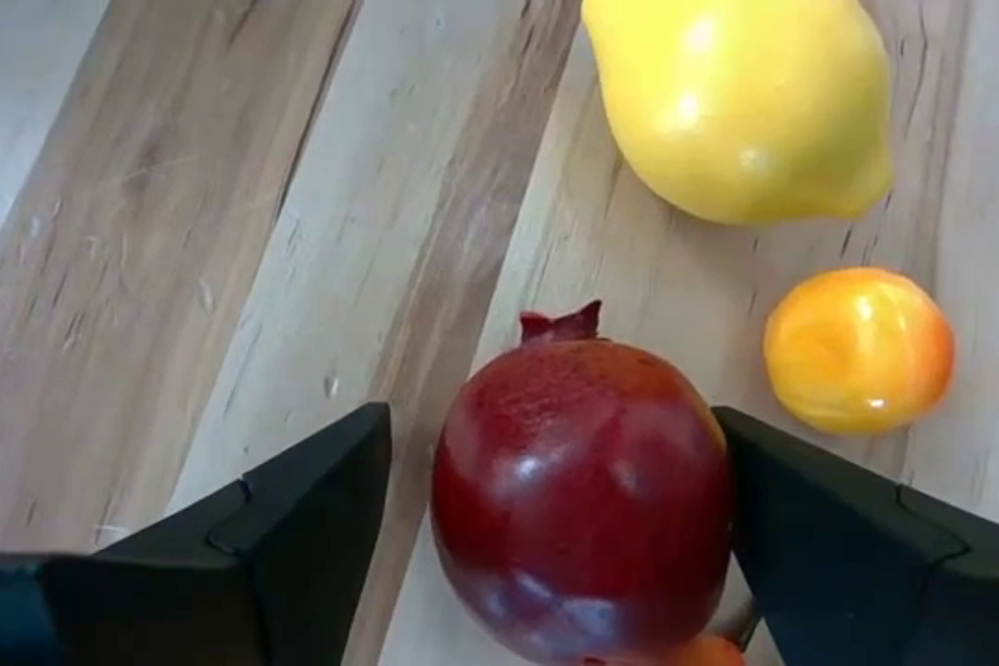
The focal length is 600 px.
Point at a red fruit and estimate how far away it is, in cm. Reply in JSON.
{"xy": [581, 481], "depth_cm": 7.8}
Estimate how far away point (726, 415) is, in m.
0.101
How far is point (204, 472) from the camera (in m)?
0.106
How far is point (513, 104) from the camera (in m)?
0.125
